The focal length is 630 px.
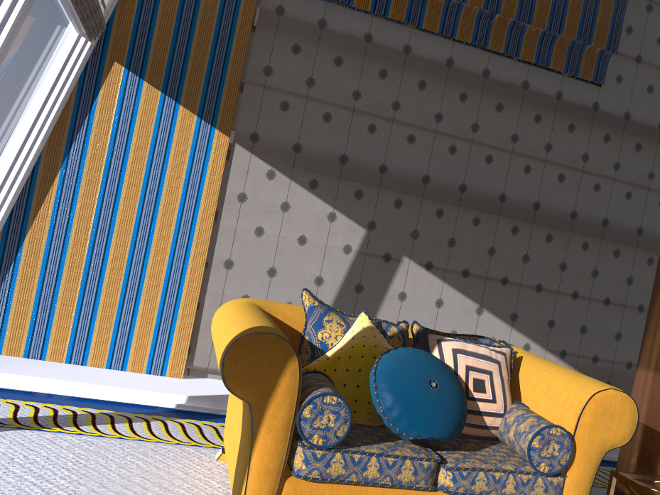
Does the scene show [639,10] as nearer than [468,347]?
No

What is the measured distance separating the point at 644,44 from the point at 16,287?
16.7 ft

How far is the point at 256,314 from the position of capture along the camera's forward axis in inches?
110

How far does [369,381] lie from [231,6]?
9.24ft

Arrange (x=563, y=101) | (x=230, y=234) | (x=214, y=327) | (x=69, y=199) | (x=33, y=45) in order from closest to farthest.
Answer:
(x=214, y=327) < (x=69, y=199) < (x=230, y=234) < (x=563, y=101) < (x=33, y=45)

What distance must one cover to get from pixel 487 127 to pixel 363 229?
1.27 m

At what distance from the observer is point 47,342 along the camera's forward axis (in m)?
4.13

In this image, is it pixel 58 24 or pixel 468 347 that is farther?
pixel 58 24

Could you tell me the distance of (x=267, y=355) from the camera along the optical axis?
2.35 m

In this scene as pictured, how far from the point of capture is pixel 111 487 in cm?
267

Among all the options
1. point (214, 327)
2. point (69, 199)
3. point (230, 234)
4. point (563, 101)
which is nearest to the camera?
point (214, 327)

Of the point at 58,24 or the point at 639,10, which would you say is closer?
the point at 639,10

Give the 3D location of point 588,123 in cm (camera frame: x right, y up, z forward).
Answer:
(210, 101, 506)

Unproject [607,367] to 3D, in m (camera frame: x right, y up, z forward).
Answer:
(2.33, -1.01, 5.23)

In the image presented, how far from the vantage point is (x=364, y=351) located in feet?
9.22

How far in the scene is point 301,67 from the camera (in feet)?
14.7

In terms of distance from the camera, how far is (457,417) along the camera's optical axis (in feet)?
8.65

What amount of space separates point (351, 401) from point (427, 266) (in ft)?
7.07

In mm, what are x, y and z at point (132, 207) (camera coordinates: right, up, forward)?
(-1308, 268, 4215)

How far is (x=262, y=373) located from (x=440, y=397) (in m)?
0.78

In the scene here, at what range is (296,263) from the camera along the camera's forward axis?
4.54 meters

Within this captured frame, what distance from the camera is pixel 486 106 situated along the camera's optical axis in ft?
15.9

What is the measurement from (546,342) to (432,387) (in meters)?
2.78
